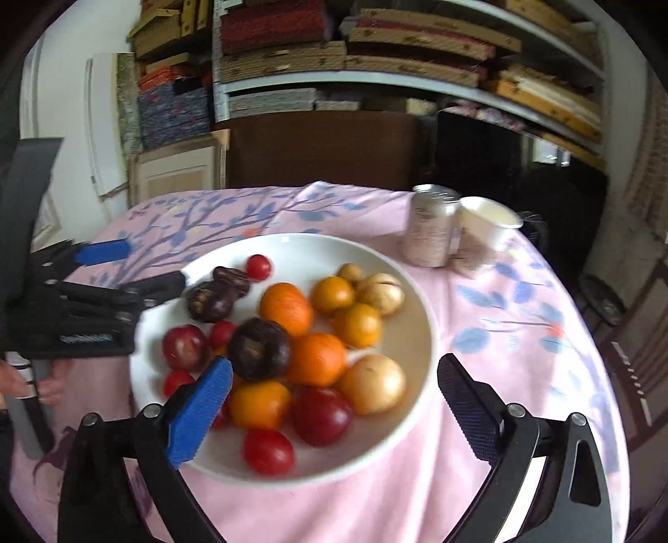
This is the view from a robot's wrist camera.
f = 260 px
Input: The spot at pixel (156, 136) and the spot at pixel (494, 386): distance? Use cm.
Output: 169.7
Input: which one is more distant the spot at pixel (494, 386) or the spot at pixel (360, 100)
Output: spot at pixel (360, 100)
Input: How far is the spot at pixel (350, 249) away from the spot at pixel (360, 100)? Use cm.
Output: 102.9
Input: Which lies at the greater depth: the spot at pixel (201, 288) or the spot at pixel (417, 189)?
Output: spot at pixel (417, 189)
